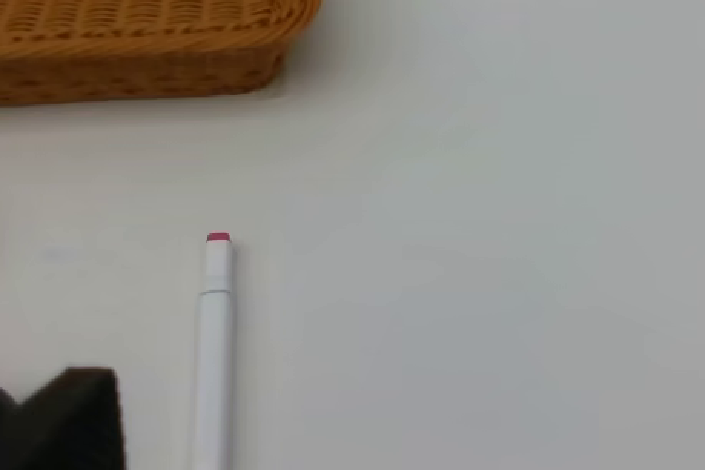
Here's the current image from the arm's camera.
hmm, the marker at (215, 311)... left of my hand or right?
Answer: Left
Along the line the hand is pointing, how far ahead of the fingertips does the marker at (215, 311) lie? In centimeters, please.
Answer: 27.8 cm
